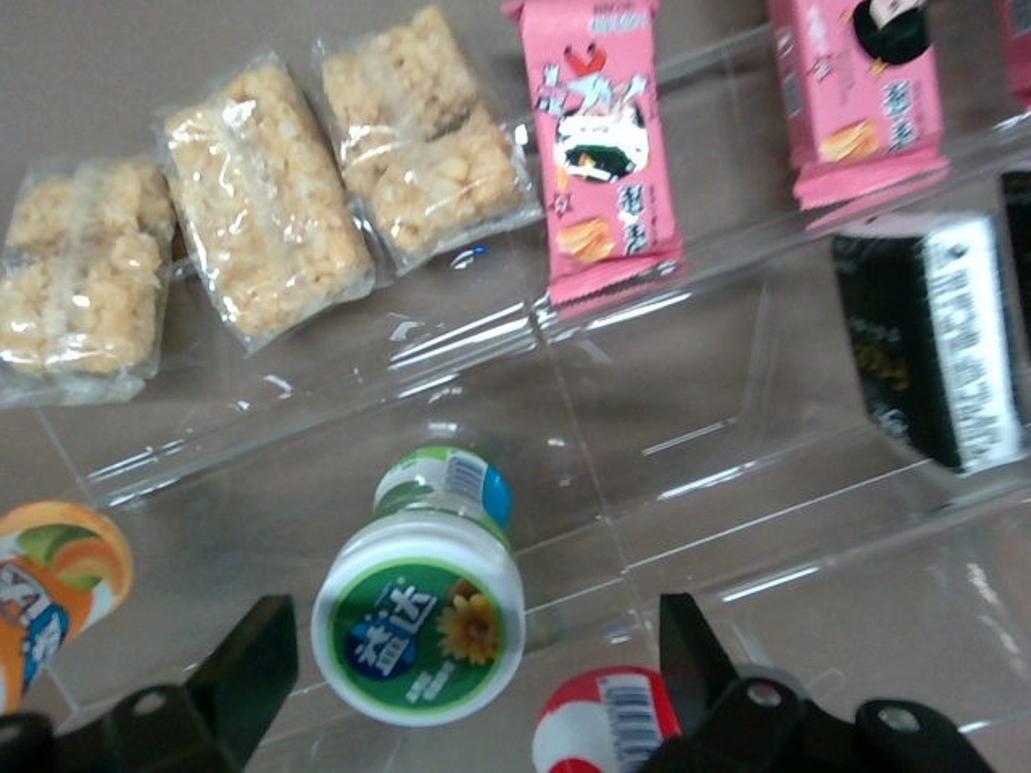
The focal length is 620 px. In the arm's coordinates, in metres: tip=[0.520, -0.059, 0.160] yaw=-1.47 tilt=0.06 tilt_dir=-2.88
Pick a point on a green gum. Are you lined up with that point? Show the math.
Green gum: pixel (422, 612)
Going straight down, the gripper lands at: (483, 597)
Error right in the picture ≈ -0.015 m
Error up in the picture ≈ -0.003 m
Picture right, in the arm's axes = (cos(yaw), sin(yaw)) = (cos(-1.47), sin(-1.47)) = (0.101, -0.995)
Picture up, in the arm's axes = (-sin(yaw), cos(yaw)) = (0.995, 0.101)
Move = error right * picture right + error up * picture up = -0.015 * (0.101, -0.995) + (-0.003) * (0.995, 0.101) = (-0.005, 0.015) m
New position = tip + move = (0.520, -0.059) + (-0.005, 0.015) = (0.515, -0.044) m
Length of the move = sqrt((-0.005)^2 + 0.015^2) = 0.016 m
Lined up (within 0.02 m)? 0.016 < 0.02, so yes
